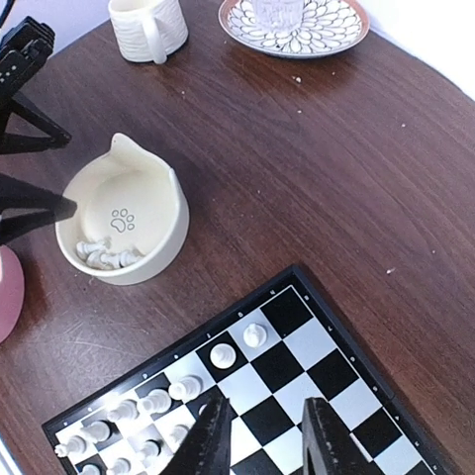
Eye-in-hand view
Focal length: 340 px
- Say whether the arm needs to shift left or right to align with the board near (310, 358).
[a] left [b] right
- [b]
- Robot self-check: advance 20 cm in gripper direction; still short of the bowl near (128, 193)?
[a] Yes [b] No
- [a]
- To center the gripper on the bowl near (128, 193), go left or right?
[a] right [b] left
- [b]
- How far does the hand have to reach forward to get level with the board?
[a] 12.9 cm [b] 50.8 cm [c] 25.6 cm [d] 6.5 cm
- [a]
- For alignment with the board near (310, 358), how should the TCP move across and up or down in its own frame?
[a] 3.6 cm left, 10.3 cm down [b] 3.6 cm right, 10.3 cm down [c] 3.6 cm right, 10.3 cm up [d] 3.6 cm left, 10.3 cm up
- [b]
